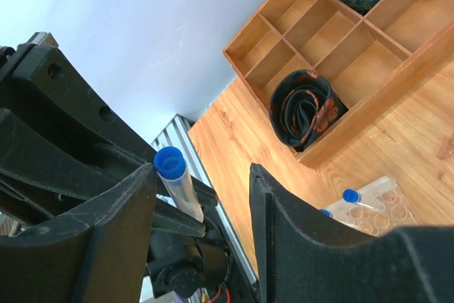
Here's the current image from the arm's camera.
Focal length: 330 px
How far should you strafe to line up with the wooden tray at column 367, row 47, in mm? Best guess: 208 mm to the right.
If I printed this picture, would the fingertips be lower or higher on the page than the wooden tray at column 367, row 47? In the picture, the fingertips appear lower than the wooden tray at column 367, row 47.
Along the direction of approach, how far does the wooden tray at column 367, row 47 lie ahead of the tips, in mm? Estimated 281 mm.
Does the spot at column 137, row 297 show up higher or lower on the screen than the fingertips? The spot at column 137, row 297 is lower in the image.
